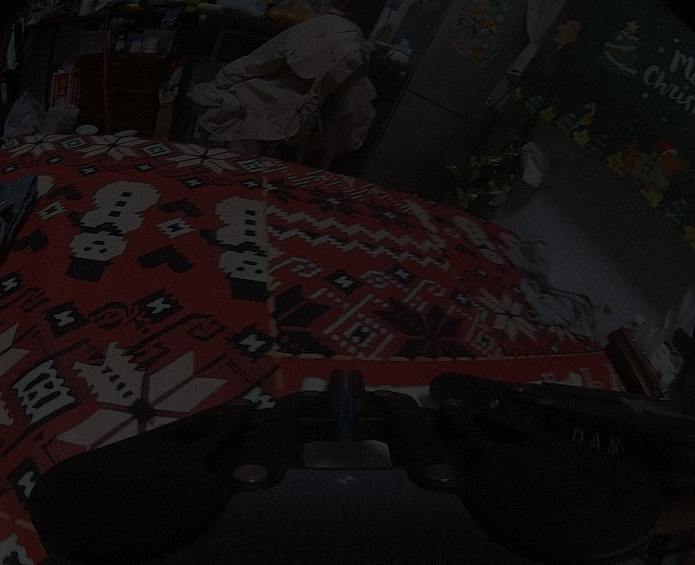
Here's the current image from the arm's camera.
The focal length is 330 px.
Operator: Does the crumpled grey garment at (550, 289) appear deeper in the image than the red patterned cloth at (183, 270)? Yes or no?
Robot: yes
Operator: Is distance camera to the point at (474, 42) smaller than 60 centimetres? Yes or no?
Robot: no
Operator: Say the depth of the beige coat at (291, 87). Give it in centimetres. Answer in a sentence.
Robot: The depth of the beige coat at (291, 87) is 76.0 centimetres.
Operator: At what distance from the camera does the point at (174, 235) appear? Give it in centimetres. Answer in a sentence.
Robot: The scene depth at the point at (174, 235) is 23.6 centimetres.
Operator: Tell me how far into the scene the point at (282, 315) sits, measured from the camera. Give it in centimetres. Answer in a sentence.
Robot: The range from the camera to the point at (282, 315) is 22.8 centimetres.
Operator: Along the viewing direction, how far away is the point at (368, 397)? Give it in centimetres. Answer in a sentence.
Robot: Seen from the camera, the point at (368, 397) lies at a depth of 11.6 centimetres.
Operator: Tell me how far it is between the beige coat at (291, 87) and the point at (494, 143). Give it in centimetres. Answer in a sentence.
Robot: Going straight from the beige coat at (291, 87) to the point at (494, 143) covers 108.4 centimetres.
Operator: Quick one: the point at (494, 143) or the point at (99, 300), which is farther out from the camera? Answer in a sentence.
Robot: For the point at (99, 300) versus the point at (494, 143), the deeper object is the point at (494, 143).
